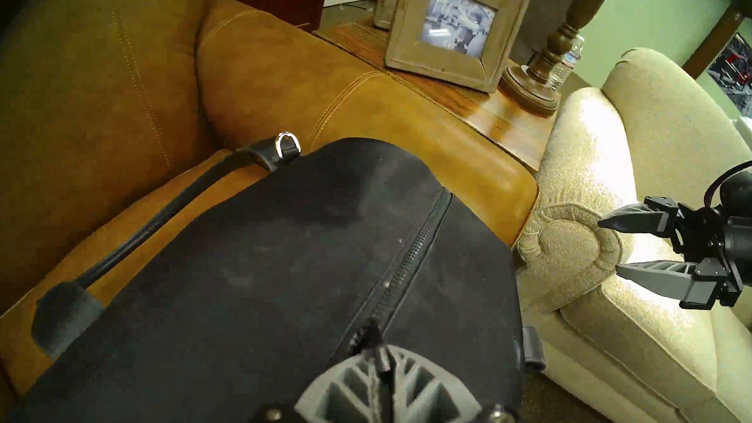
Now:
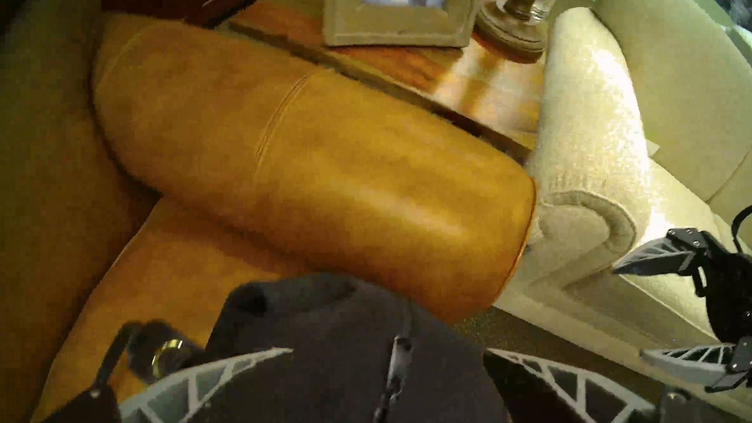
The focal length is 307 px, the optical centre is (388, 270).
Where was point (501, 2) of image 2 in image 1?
[524, 67]
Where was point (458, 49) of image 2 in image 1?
[486, 93]
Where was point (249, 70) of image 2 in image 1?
[332, 57]
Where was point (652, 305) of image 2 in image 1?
[638, 335]
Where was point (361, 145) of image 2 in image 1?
[408, 120]
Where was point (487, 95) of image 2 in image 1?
[508, 131]
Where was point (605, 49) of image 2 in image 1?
[608, 116]
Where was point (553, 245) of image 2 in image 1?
[548, 262]
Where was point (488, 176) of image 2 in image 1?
[502, 164]
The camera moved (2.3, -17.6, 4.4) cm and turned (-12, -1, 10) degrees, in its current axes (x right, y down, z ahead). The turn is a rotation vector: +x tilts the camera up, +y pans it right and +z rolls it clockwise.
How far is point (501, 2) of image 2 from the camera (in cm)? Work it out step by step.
Same point in image 1: (524, 67)
Lens distortion: too large to triangulate
Depth by eye ~ 61.4 cm
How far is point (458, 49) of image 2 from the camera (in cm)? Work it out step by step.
Same point in image 1: (486, 93)
Lens distortion: too large to triangulate
Depth by eye ~ 57.9 cm
